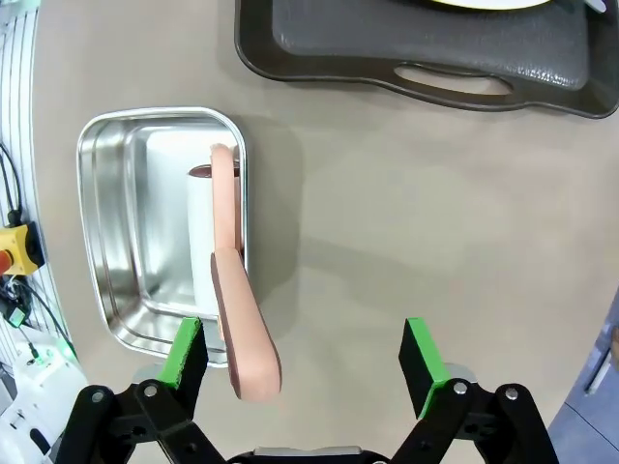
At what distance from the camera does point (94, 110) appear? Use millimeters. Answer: The range from the camera to point (94, 110) is 249 millimeters.
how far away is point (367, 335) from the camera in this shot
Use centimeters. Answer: The distance between the lens and point (367, 335) is 29.7 centimeters.
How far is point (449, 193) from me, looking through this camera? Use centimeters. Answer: In this image, the depth of point (449, 193) is roughly 24.9 centimeters.
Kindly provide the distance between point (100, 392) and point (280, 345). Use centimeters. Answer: The direct distance between point (100, 392) and point (280, 345) works out to 23.0 centimeters.
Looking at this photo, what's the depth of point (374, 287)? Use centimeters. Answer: The camera is separated from point (374, 287) by 28.0 centimeters.
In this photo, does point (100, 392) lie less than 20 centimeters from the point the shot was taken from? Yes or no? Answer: Yes.
